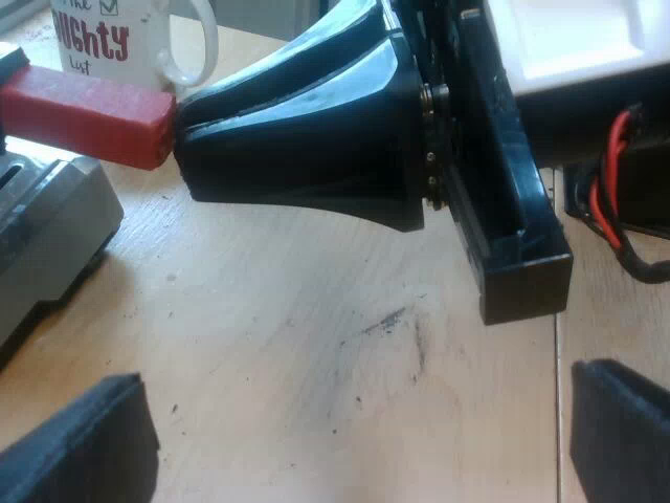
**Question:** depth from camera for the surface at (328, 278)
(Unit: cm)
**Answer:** Roughly 36.3 cm from the viewpoint.

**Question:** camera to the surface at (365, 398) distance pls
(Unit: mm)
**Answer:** Roughly 306 mm from the viewpoint.

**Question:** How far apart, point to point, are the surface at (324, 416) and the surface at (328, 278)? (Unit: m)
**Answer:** 0.093 m

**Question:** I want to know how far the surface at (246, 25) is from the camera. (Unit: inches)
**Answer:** 45.5 in from the camera.

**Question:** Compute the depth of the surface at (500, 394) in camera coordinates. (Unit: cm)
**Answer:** Looks like 31.8 cm.

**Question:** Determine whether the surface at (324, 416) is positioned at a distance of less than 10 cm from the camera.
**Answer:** No.

